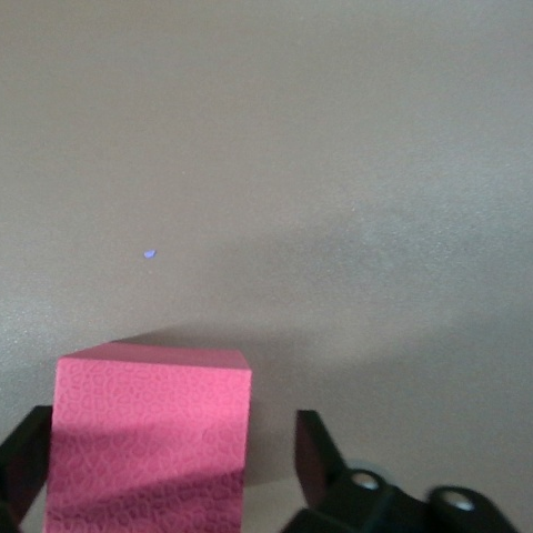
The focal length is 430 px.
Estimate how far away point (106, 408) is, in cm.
12.9
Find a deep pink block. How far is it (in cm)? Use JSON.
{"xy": [149, 419], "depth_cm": 12.9}
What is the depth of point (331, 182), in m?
0.19
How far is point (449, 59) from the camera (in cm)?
19.6
